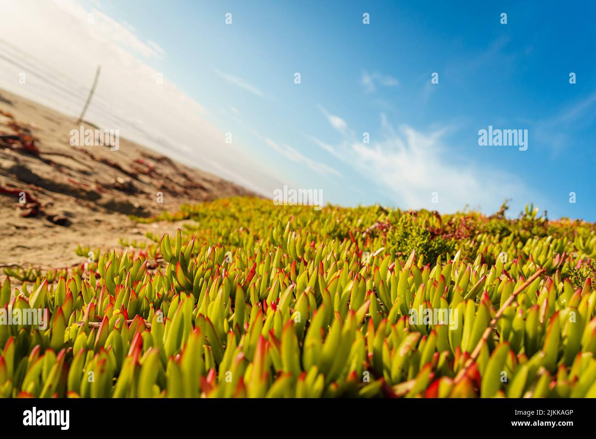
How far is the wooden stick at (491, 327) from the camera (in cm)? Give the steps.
Opposite edges: (540, 268), (453, 382)
Physical span: about 17.7 cm
Span in the image = sqrt((540 - 453)^2 + (382 - 268)^2) = 143 px
Focal length: about 400 px
Distance from the camera = focal length * physical span / span in the image = 400 * 17.7 / 143 = 49.5 cm
